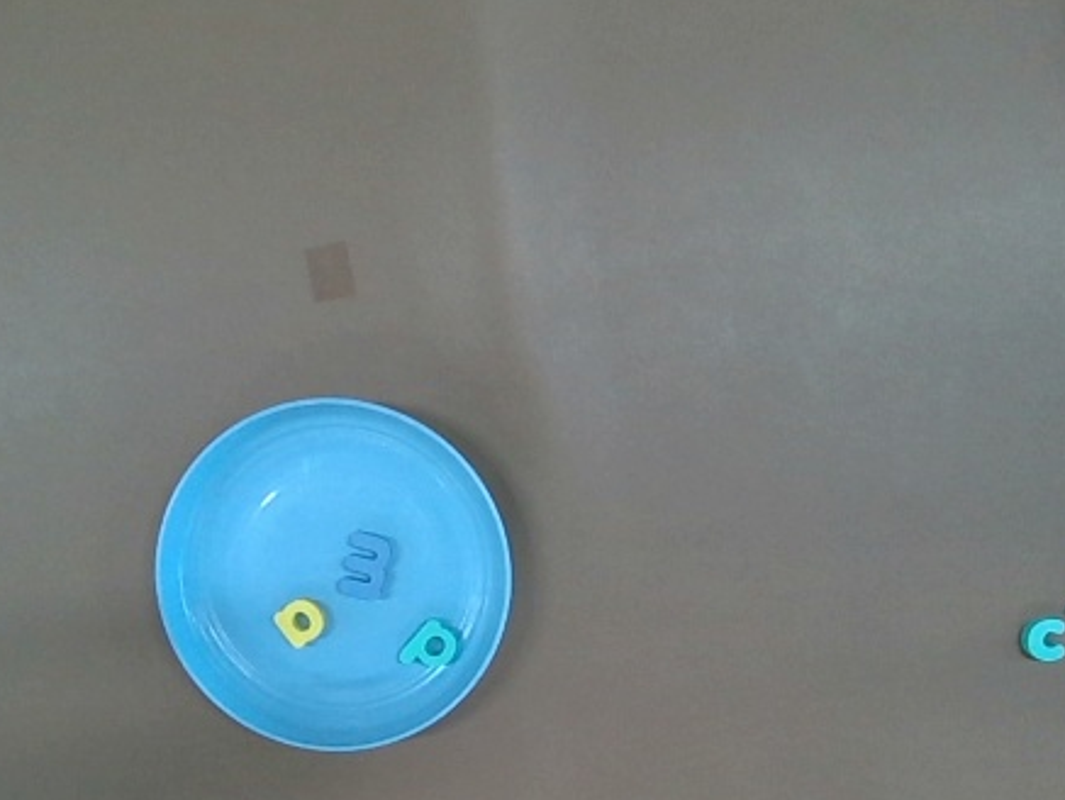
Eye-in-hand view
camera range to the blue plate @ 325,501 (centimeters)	54
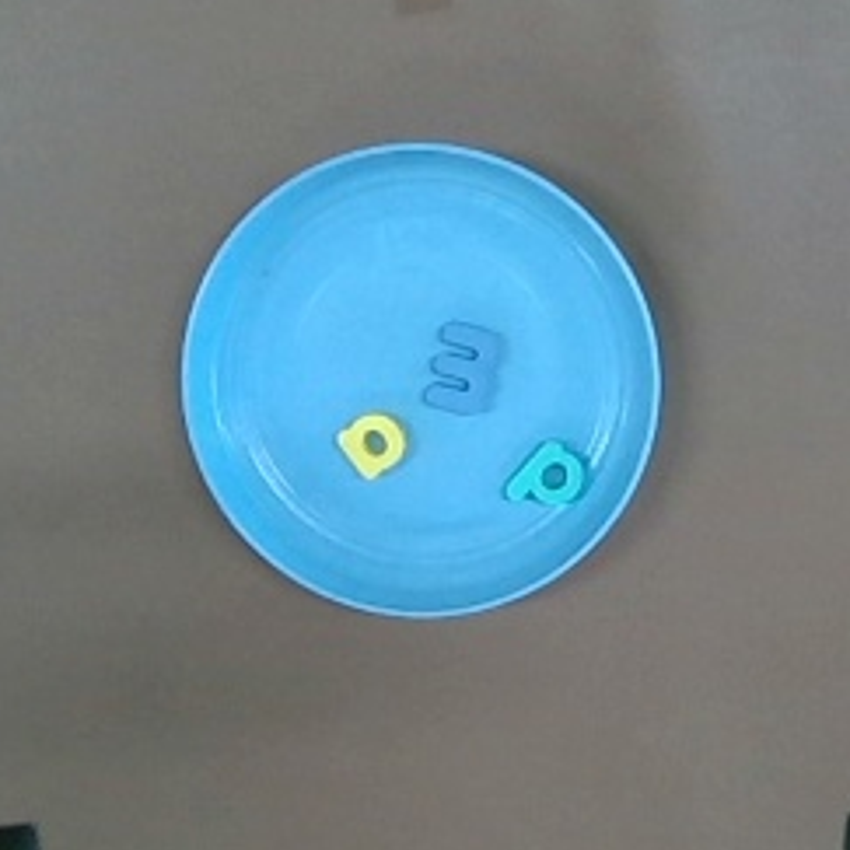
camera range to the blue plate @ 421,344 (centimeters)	58
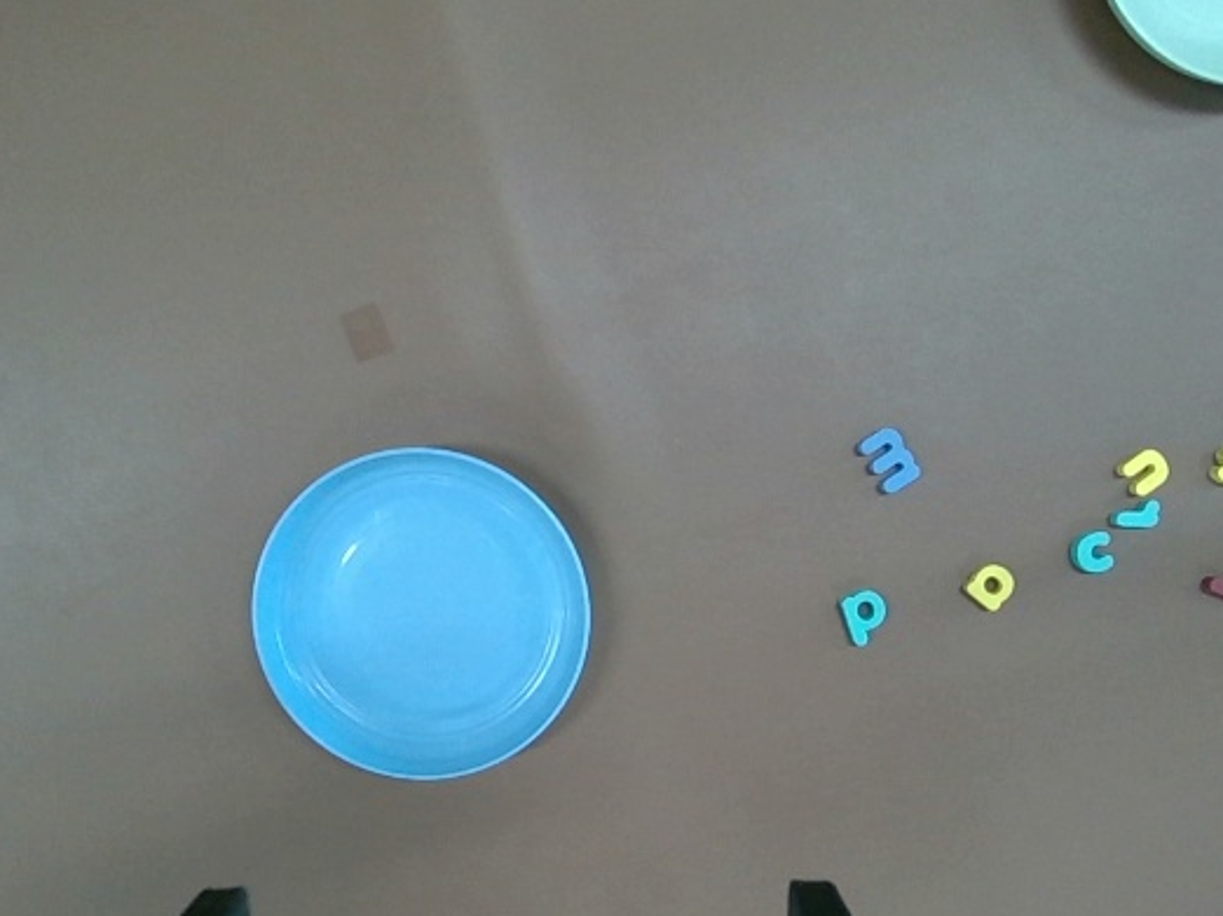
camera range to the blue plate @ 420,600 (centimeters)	55
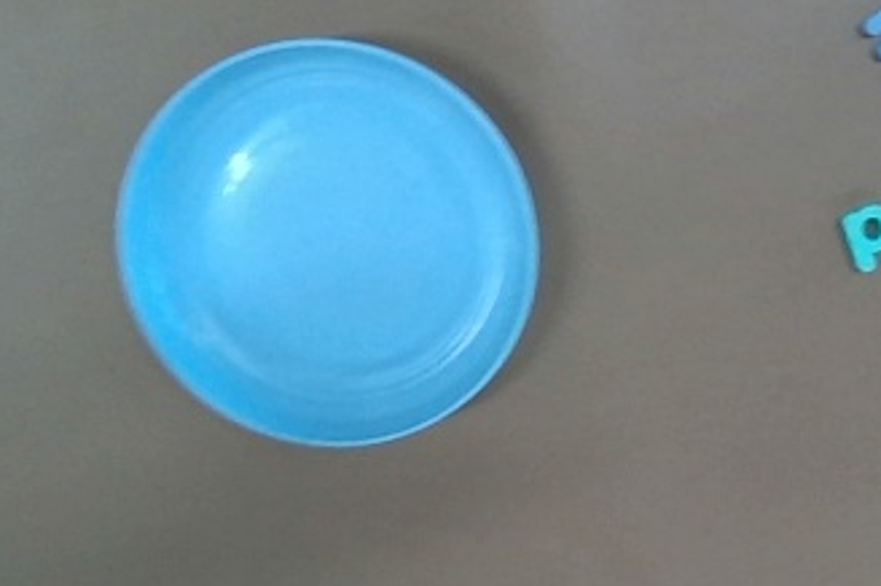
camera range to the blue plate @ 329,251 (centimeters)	51
